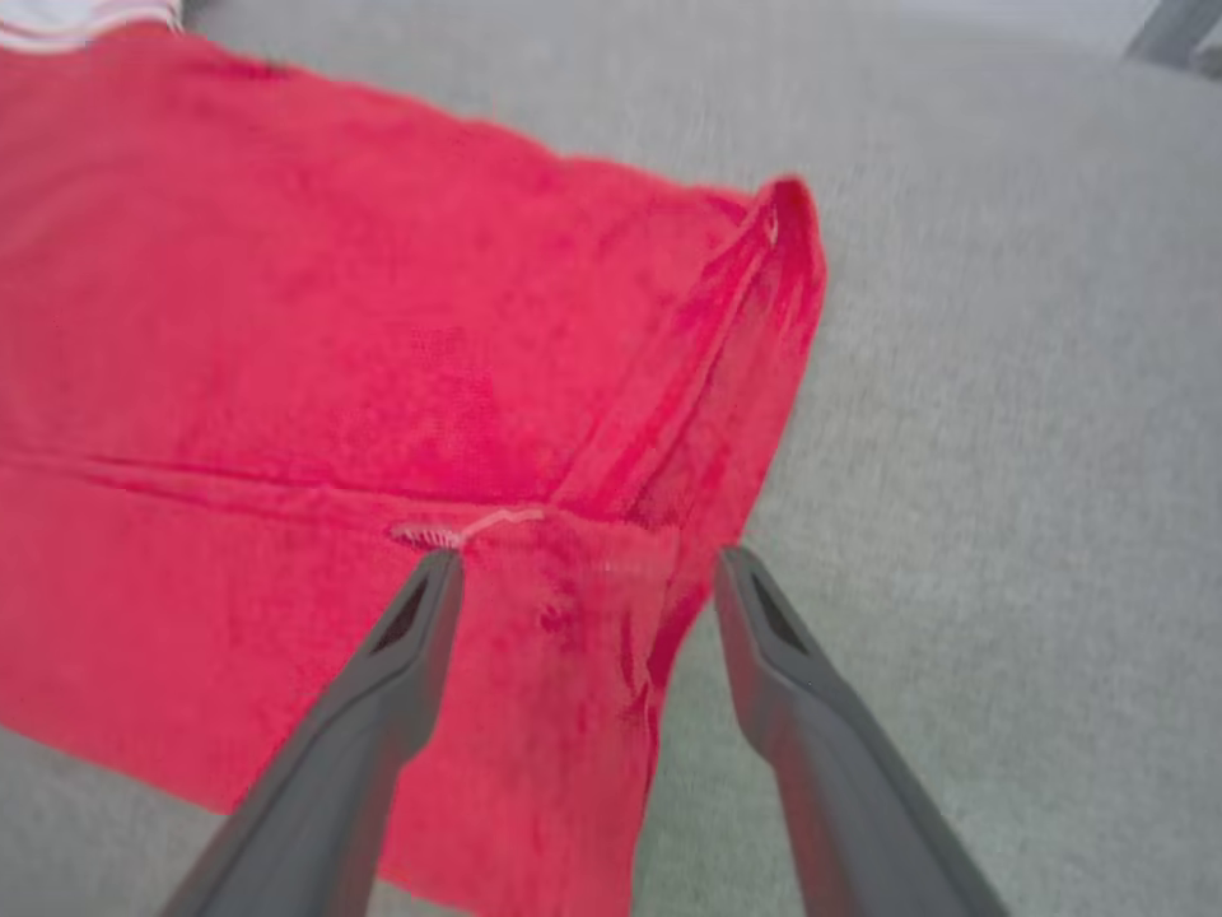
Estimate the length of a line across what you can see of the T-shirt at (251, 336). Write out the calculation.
Physical size ≈ 24.3 cm
Edges: (128, 774), (325, 78)
Size in pixels = √((325 − 128)² + (774 − 78)²) = 723 px
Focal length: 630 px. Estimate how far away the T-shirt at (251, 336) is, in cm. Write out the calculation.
Depth = focal length × physical size / size in pixels = 630 × 24.3 / 723 = 21.2 cm
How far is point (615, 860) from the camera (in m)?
0.155
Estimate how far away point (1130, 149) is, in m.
0.230
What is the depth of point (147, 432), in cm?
19.7
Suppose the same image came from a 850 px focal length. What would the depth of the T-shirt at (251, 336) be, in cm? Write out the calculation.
Depth = focal length × physical size / size in pixels = 850 × 24.3 / 723 = 28.6 cm
